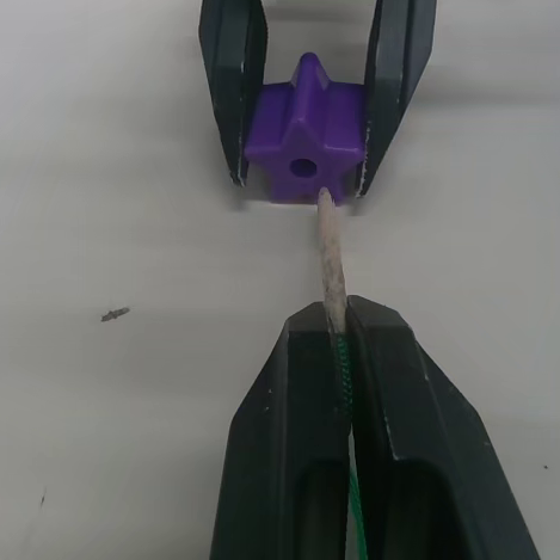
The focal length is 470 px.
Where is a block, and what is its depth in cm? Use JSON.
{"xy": [306, 146], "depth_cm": 12.8}
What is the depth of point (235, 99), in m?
0.128
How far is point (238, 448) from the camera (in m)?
0.063
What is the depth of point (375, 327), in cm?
7.6
